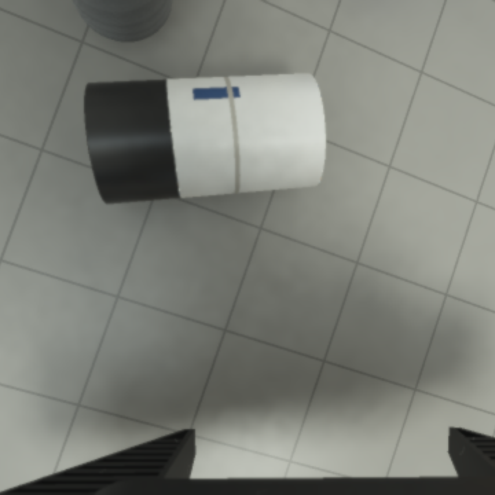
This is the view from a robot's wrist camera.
For the arm to point straight at the battery, its up/down shift in the gripper's own frame is 0.09 meters up.
My fingers reach pixel x=480, y=227 once I move 0.06 meters right, 0.06 meters up and 0.04 meters forward.
The distance separating pixel x=231, y=465 from the fingertips is 0.04 meters.
The lateral offset of the battery from the gripper fingertips is 0.03 meters left.
Relative to the camera, the battery sits at a depth of 0.13 meters.
